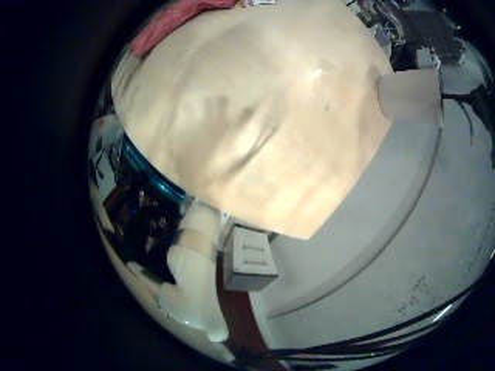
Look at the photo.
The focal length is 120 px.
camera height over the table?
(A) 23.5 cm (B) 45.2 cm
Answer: (A)
